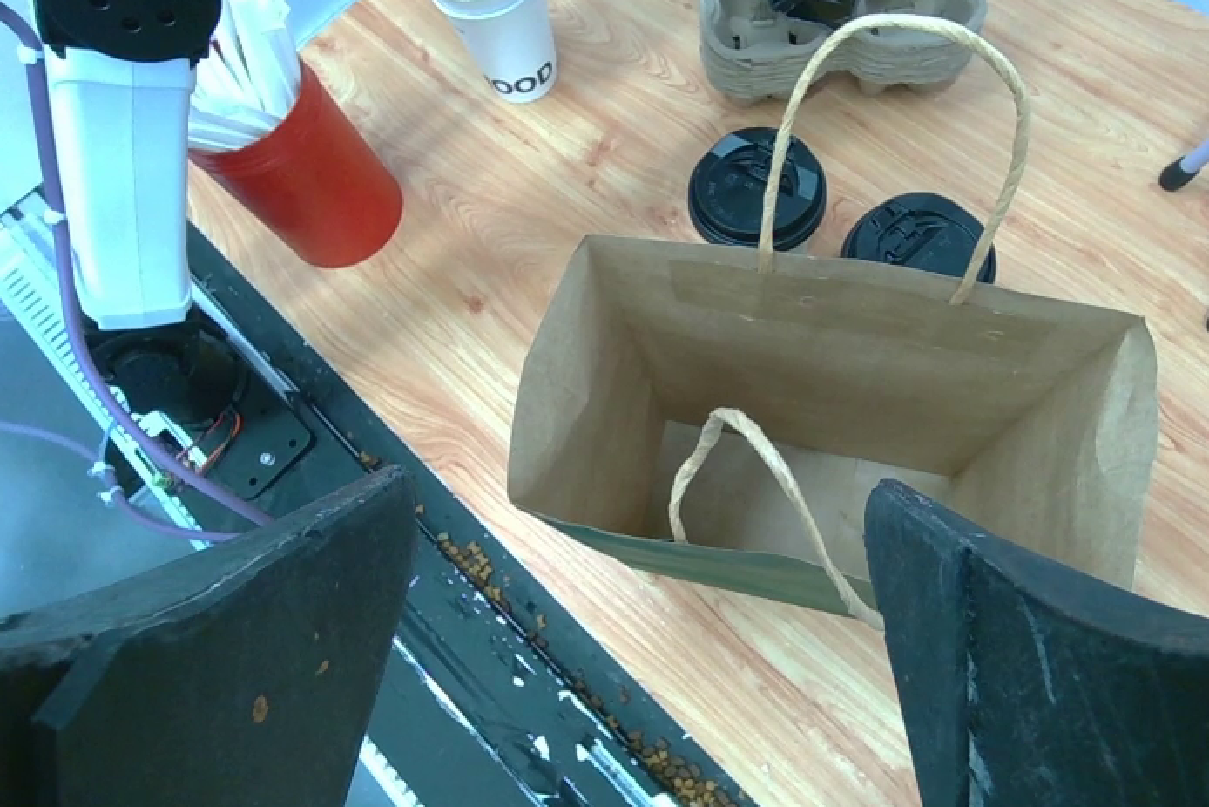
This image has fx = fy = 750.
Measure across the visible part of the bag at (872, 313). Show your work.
Physical span ≈ 22.0 cm
Endpoints: (577, 250), (1156, 374)
Span in the image = sqrt((1156 - 577)^2 + (374 - 250)^2) = 592 px
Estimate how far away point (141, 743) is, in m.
0.072
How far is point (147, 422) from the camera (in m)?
0.584
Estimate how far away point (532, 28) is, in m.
0.597
